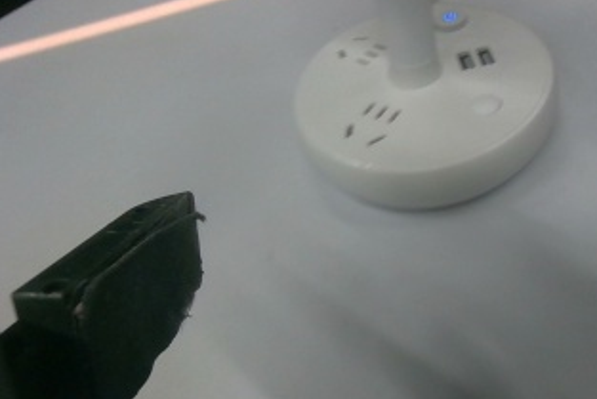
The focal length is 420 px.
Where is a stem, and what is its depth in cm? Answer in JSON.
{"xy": [403, 14], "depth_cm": 15.5}
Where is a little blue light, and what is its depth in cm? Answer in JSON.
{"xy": [449, 18], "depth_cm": 20.3}
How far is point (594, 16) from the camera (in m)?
0.231
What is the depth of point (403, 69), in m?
0.174
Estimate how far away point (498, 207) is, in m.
0.169
